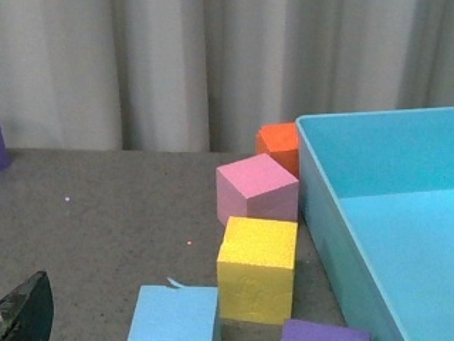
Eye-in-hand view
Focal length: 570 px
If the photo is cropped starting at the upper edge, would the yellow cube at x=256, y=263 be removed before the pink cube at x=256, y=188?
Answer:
no
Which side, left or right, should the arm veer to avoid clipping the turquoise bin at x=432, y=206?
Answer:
left
